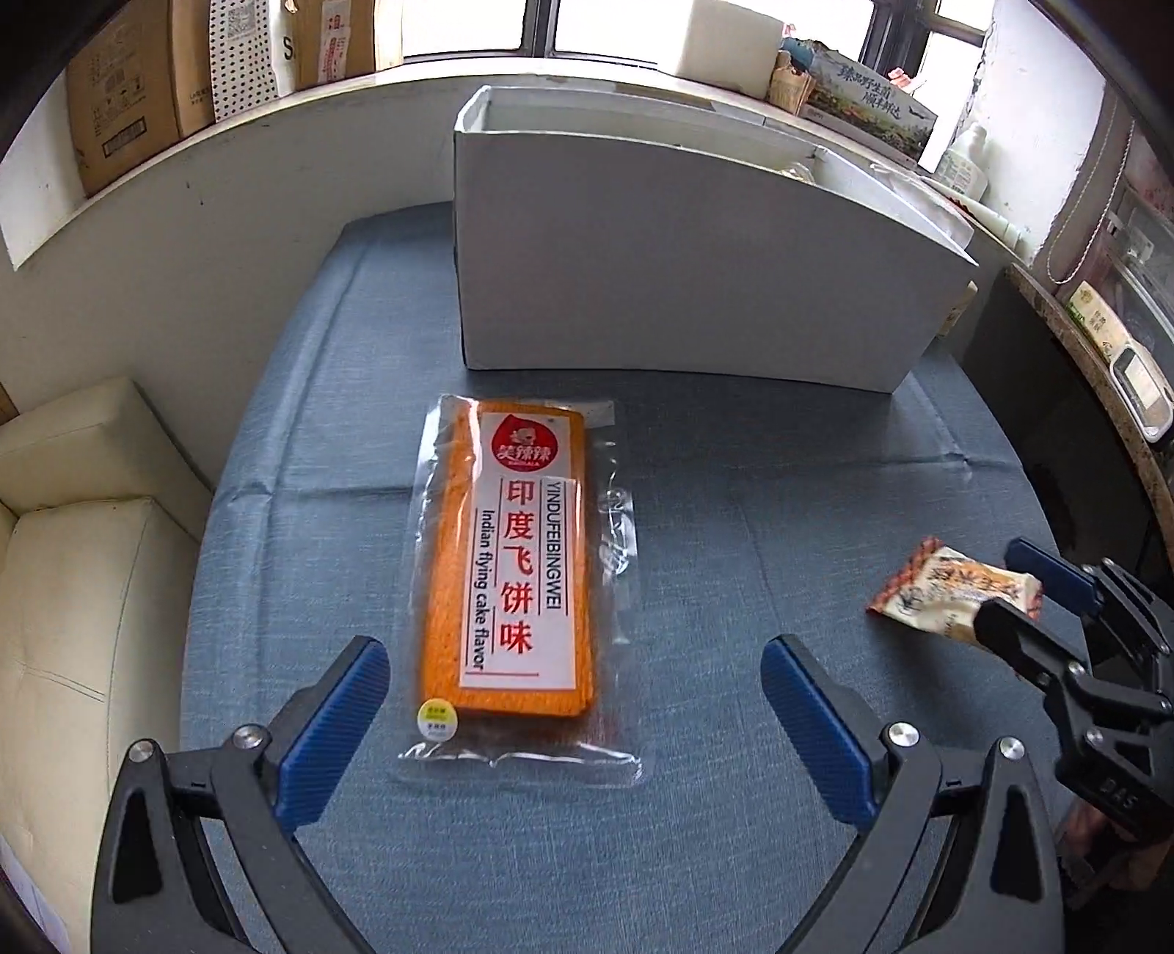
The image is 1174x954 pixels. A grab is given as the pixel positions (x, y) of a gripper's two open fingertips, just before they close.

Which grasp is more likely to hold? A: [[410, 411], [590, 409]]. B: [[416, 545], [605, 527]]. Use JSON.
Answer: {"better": "B", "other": "slips"}

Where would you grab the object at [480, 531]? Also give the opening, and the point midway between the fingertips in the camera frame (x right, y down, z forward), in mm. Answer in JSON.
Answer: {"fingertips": [[406, 542], [612, 535]], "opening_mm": 78, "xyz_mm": [-26, 11, 167]}

